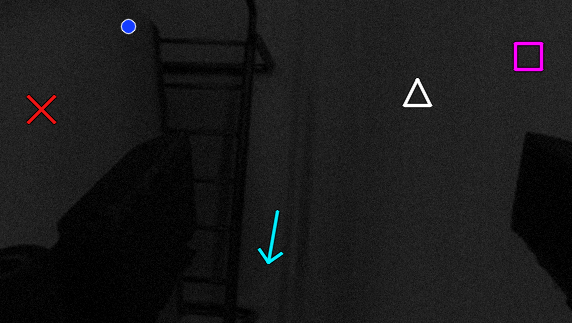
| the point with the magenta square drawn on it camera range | 189 mm |
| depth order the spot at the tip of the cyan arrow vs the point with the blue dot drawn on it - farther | the spot at the tip of the cyan arrow |
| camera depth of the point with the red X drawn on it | 151 mm |
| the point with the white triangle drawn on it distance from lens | 195 mm |
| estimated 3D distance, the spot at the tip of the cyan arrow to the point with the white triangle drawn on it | 96 mm |
